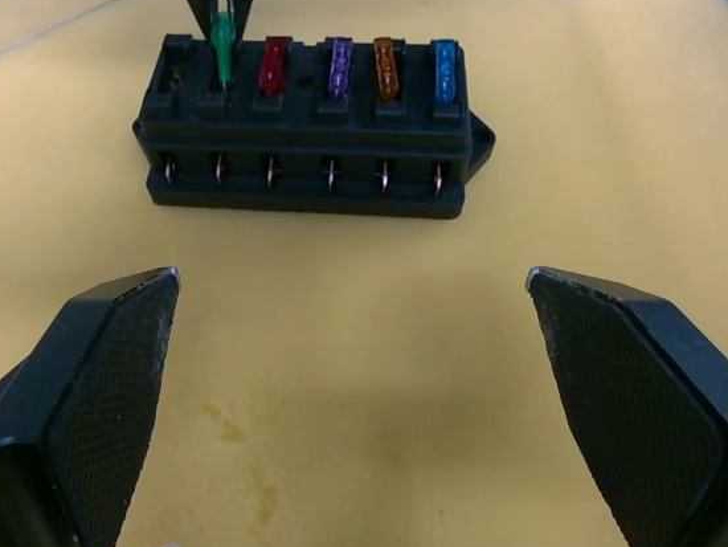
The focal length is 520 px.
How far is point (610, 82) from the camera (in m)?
0.17
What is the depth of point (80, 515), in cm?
6.1
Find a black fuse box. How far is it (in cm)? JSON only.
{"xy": [301, 151], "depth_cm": 14.5}
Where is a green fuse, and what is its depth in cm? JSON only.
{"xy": [221, 29], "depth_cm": 14.3}
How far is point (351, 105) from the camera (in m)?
0.14
